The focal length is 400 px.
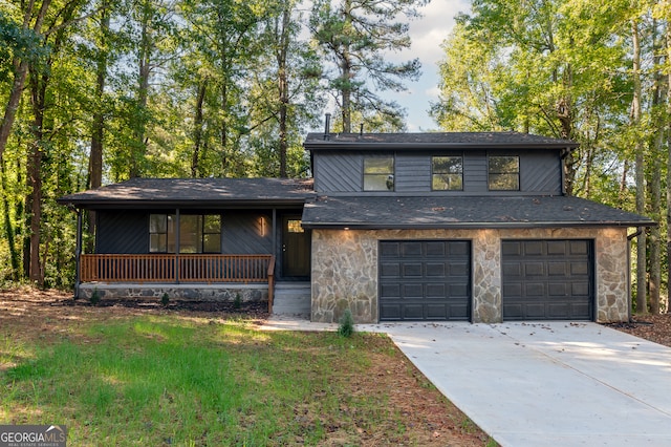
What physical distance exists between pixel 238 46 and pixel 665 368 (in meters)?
20.5

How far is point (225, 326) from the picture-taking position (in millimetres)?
8883

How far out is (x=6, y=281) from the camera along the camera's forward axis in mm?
16844

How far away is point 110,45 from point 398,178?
11.9 meters

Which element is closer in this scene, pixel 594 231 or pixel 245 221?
pixel 594 231

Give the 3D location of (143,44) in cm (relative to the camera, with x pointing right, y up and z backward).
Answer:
(-754, 701, -1584)

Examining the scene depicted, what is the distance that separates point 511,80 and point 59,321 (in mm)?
16987

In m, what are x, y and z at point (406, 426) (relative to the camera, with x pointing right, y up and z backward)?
(0.73, -2.08, -4.14)

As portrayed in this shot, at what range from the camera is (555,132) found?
58.8 feet

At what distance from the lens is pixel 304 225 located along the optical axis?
9367 millimetres

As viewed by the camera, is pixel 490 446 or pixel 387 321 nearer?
pixel 490 446

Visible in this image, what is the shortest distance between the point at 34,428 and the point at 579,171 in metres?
24.0

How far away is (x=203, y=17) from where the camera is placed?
1961 centimetres

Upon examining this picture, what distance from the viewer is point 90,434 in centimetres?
370

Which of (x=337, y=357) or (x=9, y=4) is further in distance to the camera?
(x=9, y=4)

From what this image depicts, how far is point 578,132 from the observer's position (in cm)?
1764

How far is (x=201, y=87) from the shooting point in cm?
2109

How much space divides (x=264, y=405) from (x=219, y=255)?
832 centimetres

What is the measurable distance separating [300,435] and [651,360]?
6438 mm

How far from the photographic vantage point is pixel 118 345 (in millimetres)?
6727

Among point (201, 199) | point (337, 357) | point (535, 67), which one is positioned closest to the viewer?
point (337, 357)

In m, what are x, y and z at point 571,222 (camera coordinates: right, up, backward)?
(5.61, 0.01, -9.59)

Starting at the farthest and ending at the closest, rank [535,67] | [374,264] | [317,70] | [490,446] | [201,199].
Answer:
[317,70]
[535,67]
[201,199]
[374,264]
[490,446]
